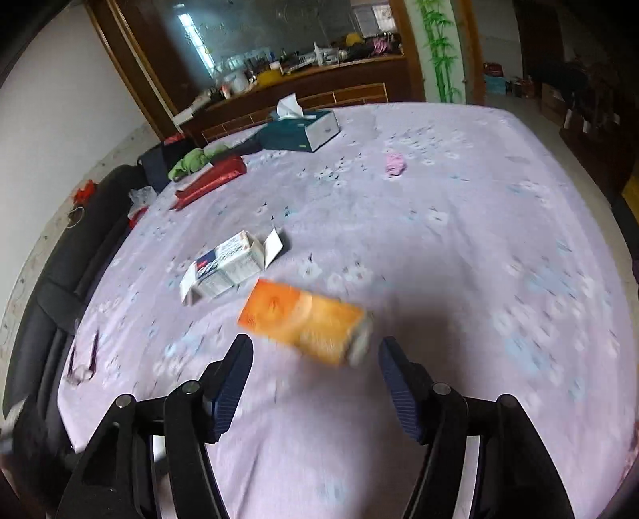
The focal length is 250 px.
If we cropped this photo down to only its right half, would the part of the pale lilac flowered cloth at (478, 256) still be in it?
yes
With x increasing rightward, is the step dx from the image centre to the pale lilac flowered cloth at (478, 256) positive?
yes
